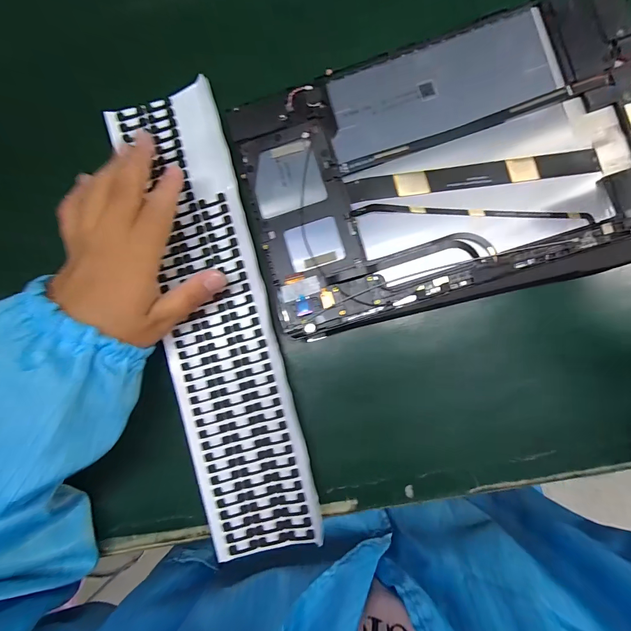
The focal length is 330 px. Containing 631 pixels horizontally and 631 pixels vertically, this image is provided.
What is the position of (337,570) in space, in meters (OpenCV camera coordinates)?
(0.013, 0.149, 0.183)

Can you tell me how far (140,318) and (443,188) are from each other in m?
0.191

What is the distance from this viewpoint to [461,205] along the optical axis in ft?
0.628

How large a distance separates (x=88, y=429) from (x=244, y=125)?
198 mm

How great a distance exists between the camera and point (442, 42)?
7.86 inches

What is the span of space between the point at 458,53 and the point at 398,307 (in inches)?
6.06

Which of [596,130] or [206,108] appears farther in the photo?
[206,108]

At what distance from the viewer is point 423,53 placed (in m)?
0.201

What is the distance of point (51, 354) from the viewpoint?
166 millimetres

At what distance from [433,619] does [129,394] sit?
198 millimetres

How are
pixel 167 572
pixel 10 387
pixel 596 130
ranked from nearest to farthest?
pixel 10 387 < pixel 596 130 < pixel 167 572

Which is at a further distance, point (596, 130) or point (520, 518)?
point (520, 518)

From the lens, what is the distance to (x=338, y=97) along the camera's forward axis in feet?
0.671

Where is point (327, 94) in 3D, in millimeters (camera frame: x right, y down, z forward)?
(8, -134, 205)

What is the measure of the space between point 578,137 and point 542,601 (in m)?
0.250

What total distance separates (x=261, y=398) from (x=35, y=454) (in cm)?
11.5

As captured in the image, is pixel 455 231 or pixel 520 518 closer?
pixel 455 231

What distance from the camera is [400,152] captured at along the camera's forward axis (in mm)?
199

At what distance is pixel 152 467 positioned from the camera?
0.256 m

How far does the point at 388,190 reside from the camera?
198 mm

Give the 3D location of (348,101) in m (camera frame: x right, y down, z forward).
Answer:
(0.021, -0.130, 0.204)

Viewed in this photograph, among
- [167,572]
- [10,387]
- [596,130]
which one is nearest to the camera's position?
[10,387]

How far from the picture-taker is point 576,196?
0.183 meters
